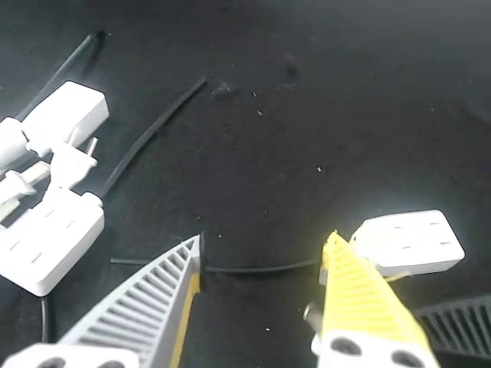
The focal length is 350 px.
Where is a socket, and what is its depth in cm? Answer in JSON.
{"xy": [406, 241], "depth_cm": 18.5}
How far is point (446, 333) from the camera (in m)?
0.11
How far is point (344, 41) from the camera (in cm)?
32.2
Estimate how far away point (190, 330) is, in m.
0.17
